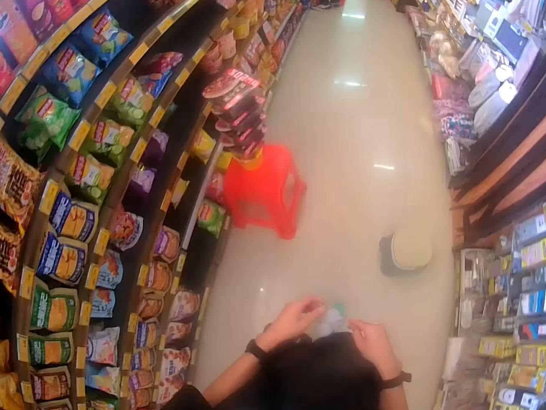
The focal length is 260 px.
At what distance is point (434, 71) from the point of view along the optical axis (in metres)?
1.730

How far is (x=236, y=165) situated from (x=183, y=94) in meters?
0.497

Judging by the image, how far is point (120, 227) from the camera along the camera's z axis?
830 mm

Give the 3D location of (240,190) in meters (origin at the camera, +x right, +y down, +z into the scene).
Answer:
(-0.170, -0.074, 1.343)

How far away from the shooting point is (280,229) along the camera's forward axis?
1474 millimetres

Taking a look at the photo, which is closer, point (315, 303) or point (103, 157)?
point (315, 303)

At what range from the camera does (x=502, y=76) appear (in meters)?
0.858

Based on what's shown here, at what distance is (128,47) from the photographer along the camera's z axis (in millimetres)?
683

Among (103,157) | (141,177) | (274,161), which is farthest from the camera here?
(274,161)

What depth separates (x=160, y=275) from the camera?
1080 millimetres

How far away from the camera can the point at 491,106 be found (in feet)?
3.042

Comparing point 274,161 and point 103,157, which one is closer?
point 103,157

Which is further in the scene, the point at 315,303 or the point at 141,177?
the point at 141,177

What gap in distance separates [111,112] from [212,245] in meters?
0.983

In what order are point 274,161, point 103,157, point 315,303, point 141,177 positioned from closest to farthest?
point 315,303, point 103,157, point 141,177, point 274,161

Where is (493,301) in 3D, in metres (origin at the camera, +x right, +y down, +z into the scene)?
(1.098, 0.540, 0.881)

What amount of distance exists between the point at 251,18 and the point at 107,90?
4.050 feet

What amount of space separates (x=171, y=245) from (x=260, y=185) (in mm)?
538

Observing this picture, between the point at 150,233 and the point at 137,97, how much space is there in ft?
1.769

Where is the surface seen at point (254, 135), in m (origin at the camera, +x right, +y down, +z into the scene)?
(-0.080, -0.282, 1.026)

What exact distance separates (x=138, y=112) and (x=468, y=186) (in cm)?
174.0

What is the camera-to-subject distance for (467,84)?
5.136 ft

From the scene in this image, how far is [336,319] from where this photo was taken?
128.2 cm
